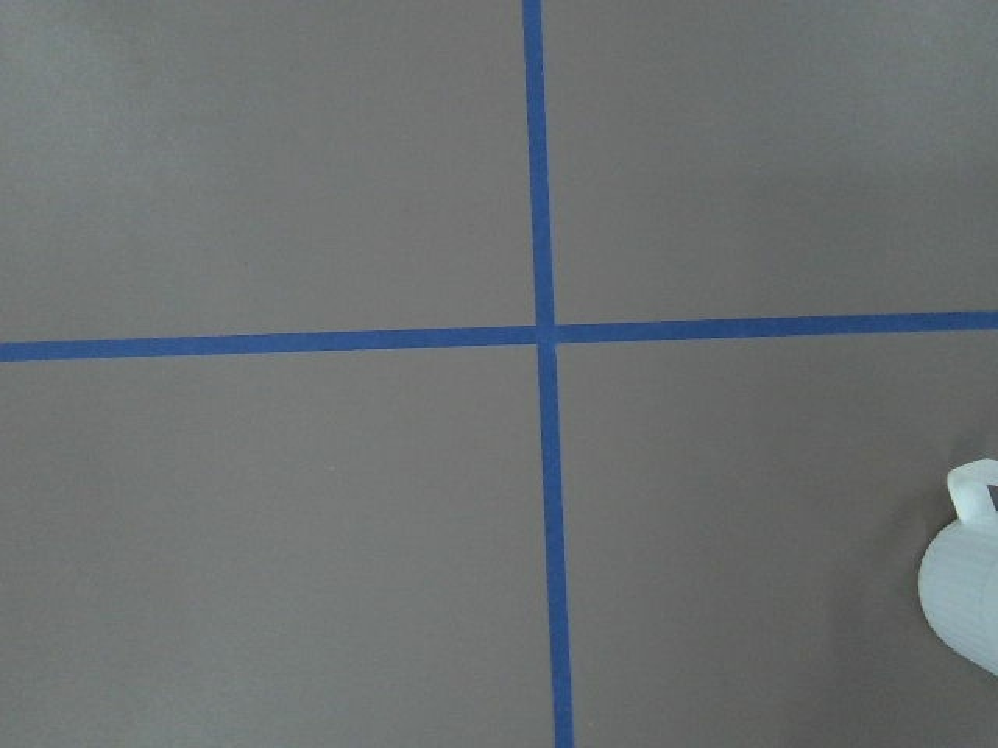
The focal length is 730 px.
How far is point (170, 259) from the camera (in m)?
0.386
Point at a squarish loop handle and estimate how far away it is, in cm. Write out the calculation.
Position in the image: (969, 482)
Edge pixels: (972, 463), (972, 521)
Span in the image = 521 - 463 = 58 px
Physical span: about 2.8 cm
Distance from the camera = focal length * physical span / span in the image = 730 * 2.8 / 58 = 35.2 cm
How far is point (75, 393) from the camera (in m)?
0.383
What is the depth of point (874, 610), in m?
0.370
